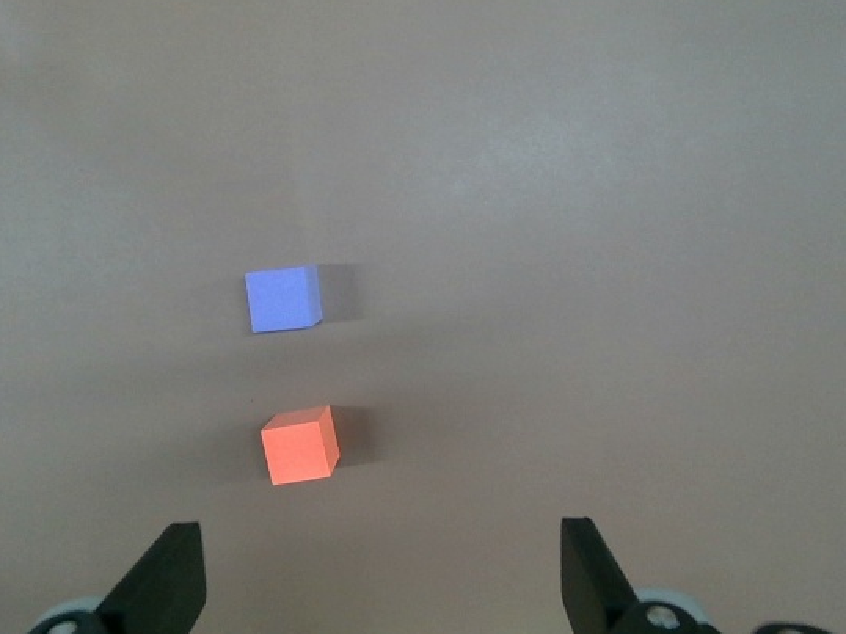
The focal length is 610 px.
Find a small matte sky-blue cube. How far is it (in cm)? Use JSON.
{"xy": [284, 297], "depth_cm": 60.2}
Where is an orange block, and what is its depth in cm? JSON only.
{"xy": [299, 438], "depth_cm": 62.2}
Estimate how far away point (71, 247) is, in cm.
67.1
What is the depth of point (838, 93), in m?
0.615
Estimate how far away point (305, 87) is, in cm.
63.7
